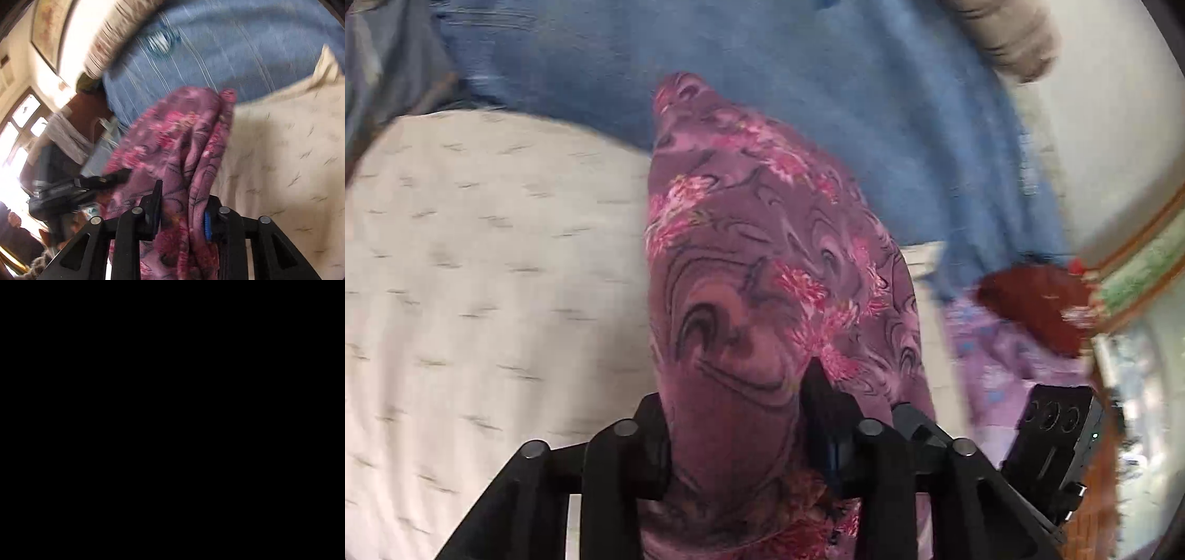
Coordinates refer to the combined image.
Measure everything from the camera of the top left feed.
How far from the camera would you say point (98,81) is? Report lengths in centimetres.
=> Roughly 69.9 cm.
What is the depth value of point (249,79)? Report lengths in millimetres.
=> Close to 294 mm.
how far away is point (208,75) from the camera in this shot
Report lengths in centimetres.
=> Close to 36.2 cm.
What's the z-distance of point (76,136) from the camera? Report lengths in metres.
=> I'd say 0.663 m.
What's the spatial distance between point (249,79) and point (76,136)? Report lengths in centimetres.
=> 84.7 cm or so.
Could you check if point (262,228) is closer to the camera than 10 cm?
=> yep
